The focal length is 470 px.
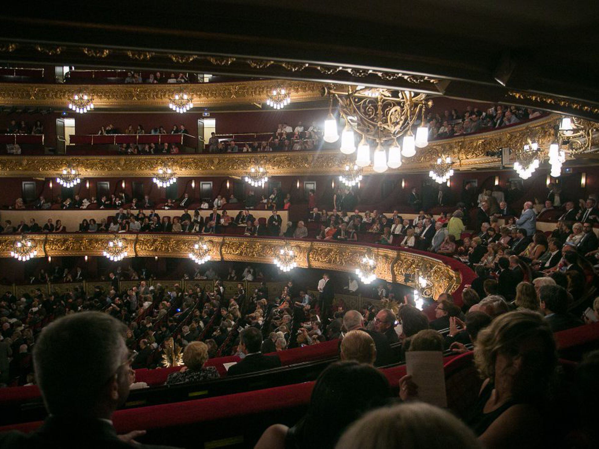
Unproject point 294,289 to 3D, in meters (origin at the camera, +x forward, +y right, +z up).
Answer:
(21.48, -0.22, -2.96)

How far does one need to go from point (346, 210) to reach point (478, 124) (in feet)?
22.8

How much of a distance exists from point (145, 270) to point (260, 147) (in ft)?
29.0

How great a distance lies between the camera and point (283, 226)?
23.3m

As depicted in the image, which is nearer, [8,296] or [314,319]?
[314,319]

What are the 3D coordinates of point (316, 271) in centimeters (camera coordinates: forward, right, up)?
(2186, 77, -218)

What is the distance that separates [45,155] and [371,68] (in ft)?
84.5

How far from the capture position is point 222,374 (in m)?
4.79

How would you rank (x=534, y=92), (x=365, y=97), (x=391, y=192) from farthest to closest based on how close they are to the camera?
(x=391, y=192)
(x=365, y=97)
(x=534, y=92)

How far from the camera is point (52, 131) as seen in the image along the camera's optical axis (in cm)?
2703

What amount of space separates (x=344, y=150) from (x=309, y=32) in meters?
3.51

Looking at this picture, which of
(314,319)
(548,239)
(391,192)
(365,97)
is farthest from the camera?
(391,192)

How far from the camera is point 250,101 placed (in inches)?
964

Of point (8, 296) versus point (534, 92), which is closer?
point (534, 92)

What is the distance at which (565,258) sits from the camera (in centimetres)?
720

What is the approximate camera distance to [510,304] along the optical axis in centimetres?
569

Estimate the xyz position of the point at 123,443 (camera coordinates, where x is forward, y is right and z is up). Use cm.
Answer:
(136, -51, -63)

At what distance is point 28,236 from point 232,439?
83.4 ft

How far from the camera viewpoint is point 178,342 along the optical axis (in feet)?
40.8

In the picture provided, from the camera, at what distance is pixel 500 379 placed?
2100 millimetres

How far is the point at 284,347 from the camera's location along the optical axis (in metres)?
9.41

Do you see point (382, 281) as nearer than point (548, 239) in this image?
No

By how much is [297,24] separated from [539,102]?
2.34 metres
